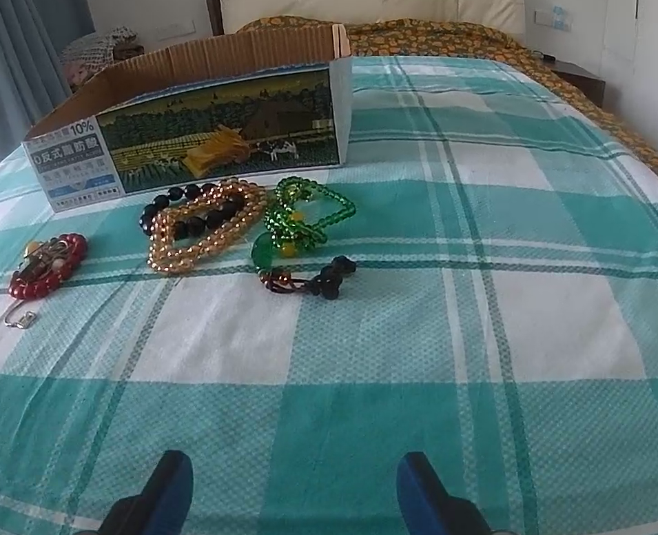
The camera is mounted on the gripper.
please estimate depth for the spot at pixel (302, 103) 30cm
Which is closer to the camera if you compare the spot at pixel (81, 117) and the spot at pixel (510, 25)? the spot at pixel (81, 117)
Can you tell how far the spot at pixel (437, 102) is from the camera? 45cm
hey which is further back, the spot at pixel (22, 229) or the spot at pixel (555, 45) the spot at pixel (555, 45)
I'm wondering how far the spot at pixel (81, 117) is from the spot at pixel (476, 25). 221cm
